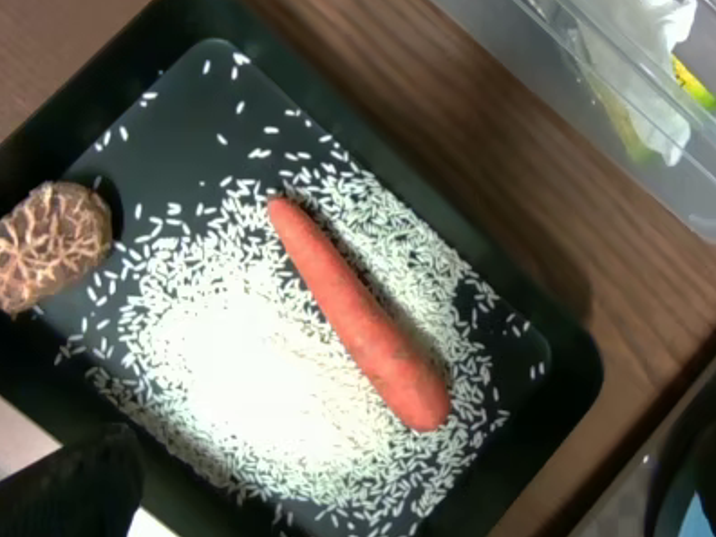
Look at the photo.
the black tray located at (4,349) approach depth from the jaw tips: 14.4cm
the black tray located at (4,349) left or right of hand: Left
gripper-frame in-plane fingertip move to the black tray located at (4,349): 18.7cm to the left and 8.6cm down
